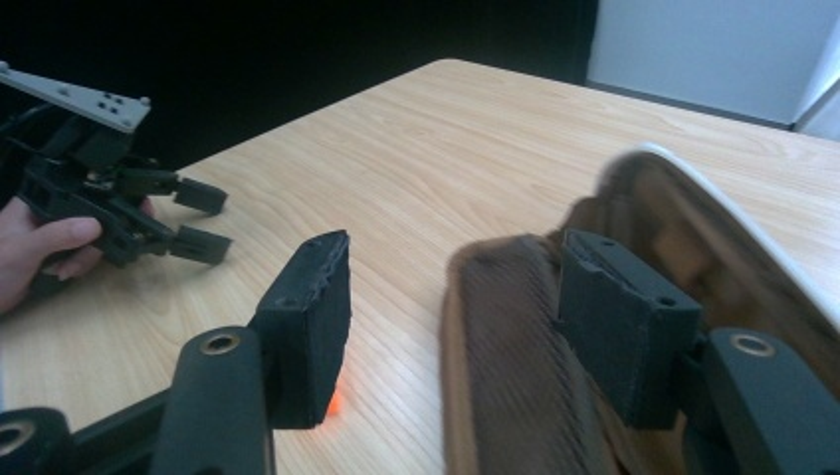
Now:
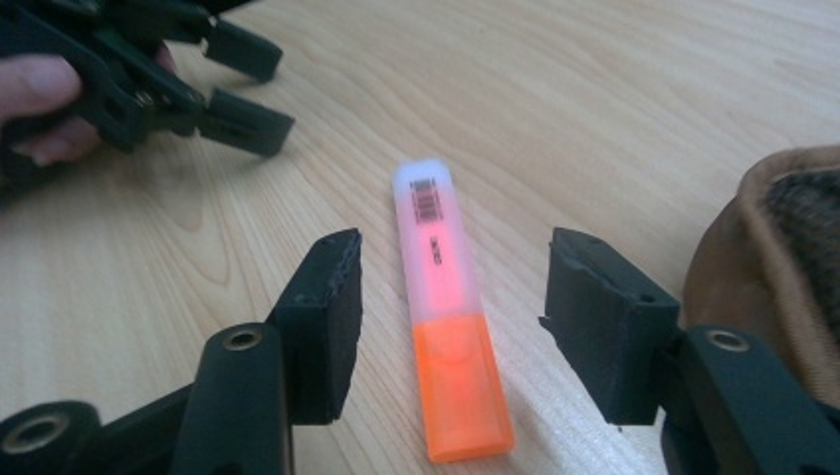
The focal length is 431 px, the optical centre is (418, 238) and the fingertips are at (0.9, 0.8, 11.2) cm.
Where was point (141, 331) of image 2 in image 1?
[128, 377]
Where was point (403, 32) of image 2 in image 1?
[311, 175]
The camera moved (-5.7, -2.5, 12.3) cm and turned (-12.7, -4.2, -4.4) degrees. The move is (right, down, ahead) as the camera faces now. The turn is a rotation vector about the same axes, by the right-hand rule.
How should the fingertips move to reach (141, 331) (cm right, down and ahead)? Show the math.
In image 1: (128, 377)
Lens distortion: small
With the camera's turn undone = (128, 377) rotated by (12.7, 4.2, 4.4) degrees = (176, 254)
Shift in y = 254 - 331 = -77 px
Pixels from centre = 254 - 238 = 16 px
Depth = (focal length · move down - pixels from centre · move ahead) / shift = (431 · (-2.5) - 16 · 12.3) / (-77) = (-1077.5 - 196.8) / (-77) = -1274.3 / (-77) = 16.5 cm
Right of the camera = (x - centre x) · depth / focal length = (141 - 418) · 16.5 / 431 = -10.6 cm
Down from the camera = (y - centre y) · depth / focal length = (331 - 238) · 16.5 / 431 = 3.6 cm
Offset = (right, down, depth) - fingertips = (-10.6, 3.6, 16.5) - (0.9, 0.8, 11.2) = (-11.5, 2.8, 5.3) cm
Between the fingers? no
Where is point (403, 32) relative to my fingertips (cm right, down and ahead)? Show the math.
In image 1: (311, 175)
Lens distortion: small
With the camera's turn undone = (311, 175) rotated by (12.7, 4.2, 4.4) degrees = (348, 67)
Shift in x = 348 - 403 = -55 px
Pixels from centre = 348 - 418 = -70 px
Depth = (focal length · move right - pixels from centre · move ahead) / shift = (431 · (-5.7) - (-70) · 12.3) / (-55) = (-2456.7 - (-861)) / (-55) = -1595.7 / (-55) = 29.0 cm
Right of the camera = (x - centre x) · depth / focal length = (403 - 418) · 29.0 / 431 = -1.0 cm
Down from the camera = (y - centre y) · depth / focal length = (32 - 238) · 29.0 / 431 = -13.9 cm
Offset = (right, down, depth) - fingertips = (-1.0, -13.9, 29.0) - (0.9, 0.8, 11.2) = (-1.9, -14.7, 17.8) cm
Between the fingers? no
